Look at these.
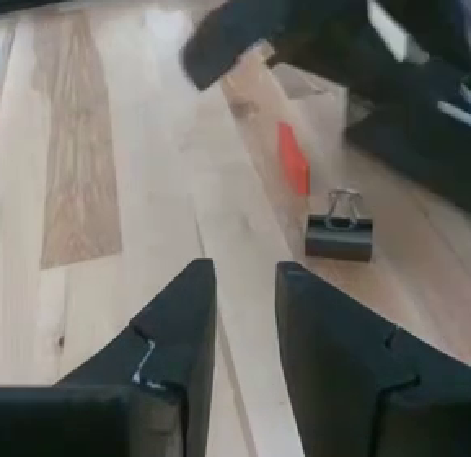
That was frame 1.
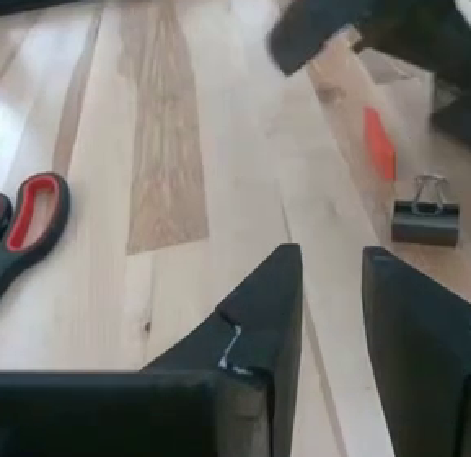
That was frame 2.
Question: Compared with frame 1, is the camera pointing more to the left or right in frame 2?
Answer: Left

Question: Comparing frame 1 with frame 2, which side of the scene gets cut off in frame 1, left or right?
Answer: Left

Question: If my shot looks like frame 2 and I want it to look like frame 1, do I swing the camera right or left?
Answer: Right

